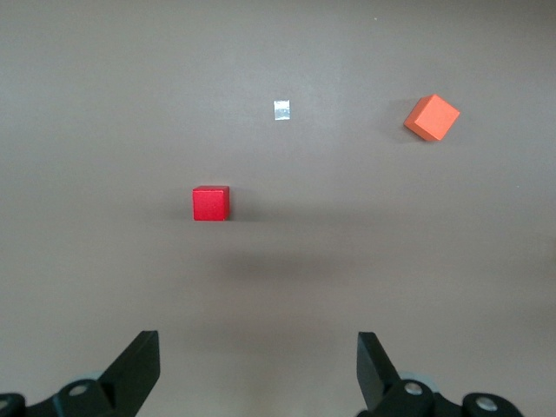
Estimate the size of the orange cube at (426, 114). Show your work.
Physical size ≈ 6.3 cm
Endpoints: (414, 106), (448, 130)
Apparent size = √((448 - 414)² + (130 - 106)²) = 42 px
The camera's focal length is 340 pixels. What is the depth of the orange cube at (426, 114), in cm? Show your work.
Depth = focal length × physical size / apparent size = 340 × 6.3 / 42 = 51.0 cm
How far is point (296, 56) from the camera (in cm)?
51.9
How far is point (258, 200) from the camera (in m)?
0.565
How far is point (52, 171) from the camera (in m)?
0.557
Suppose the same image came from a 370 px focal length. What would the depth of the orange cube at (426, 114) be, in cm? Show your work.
Depth = focal length × physical size / apparent size = 370 × 6.3 / 42 = 55.5 cm
